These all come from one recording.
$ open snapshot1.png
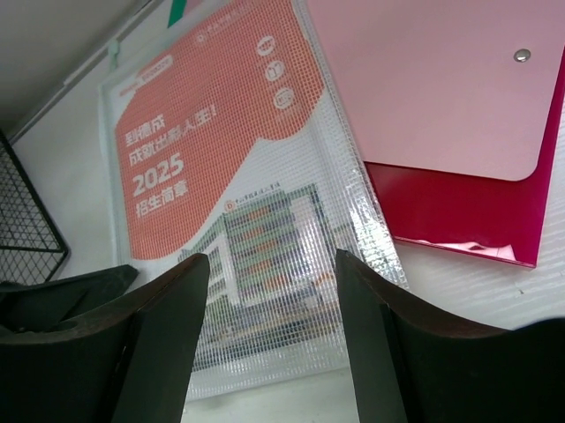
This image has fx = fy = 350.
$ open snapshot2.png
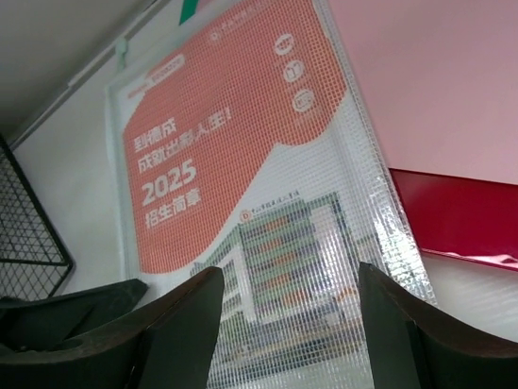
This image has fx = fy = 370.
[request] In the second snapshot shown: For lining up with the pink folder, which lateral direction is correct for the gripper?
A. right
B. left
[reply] A.
